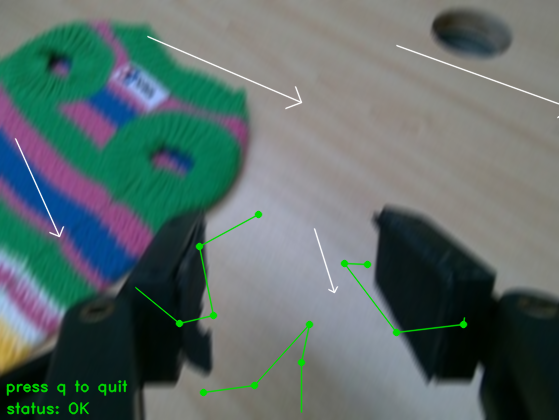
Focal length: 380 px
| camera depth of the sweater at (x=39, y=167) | 18.4 cm |
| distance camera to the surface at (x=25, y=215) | 17.0 cm |
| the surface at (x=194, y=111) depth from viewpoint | 20.4 cm |
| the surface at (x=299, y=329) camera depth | 15.5 cm |
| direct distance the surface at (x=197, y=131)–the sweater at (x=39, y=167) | 8.1 cm |
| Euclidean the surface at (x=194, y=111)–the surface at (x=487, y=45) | 19.8 cm |
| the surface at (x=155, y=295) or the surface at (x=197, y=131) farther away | the surface at (x=197, y=131) |
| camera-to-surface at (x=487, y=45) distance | 25.5 cm |
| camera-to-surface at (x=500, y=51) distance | 24.9 cm |
